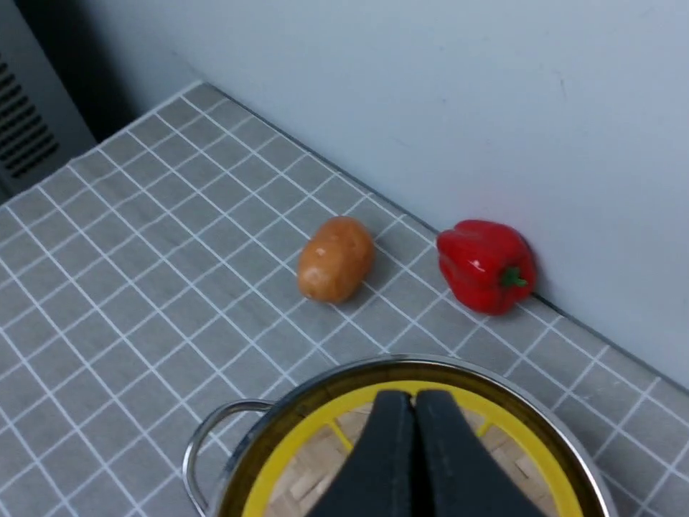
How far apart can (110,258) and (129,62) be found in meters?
0.440

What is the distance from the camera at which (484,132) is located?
1.686ft

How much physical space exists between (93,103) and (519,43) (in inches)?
43.74

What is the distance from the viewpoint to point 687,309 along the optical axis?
481 mm

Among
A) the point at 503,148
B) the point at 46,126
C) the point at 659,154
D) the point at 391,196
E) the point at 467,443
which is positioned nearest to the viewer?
the point at 467,443

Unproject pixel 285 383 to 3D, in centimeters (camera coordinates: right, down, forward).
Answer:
(-5.3, 11.3, 58.8)

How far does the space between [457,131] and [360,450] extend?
1.552 ft

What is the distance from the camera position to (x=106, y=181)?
0.758 meters

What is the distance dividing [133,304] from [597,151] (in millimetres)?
455

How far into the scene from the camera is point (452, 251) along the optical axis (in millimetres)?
569

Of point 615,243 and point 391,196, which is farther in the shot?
point 391,196

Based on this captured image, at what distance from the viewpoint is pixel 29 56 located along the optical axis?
908 mm

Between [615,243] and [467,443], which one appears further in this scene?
[615,243]

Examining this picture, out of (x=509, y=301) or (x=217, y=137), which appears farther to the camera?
(x=217, y=137)

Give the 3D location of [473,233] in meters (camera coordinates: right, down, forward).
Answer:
(0.114, -0.023, 0.568)

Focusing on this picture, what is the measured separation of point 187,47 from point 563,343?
1.859 feet

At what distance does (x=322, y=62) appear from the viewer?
2.015 ft

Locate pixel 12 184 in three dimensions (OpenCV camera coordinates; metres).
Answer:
(-0.465, -0.103, 0.959)

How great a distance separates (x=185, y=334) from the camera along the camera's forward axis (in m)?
0.629

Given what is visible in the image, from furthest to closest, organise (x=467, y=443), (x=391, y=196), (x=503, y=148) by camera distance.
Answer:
(x=391, y=196) > (x=503, y=148) > (x=467, y=443)

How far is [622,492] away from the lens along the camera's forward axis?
0.489 meters

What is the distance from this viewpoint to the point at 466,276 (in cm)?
56.1

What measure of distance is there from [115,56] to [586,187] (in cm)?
81.4
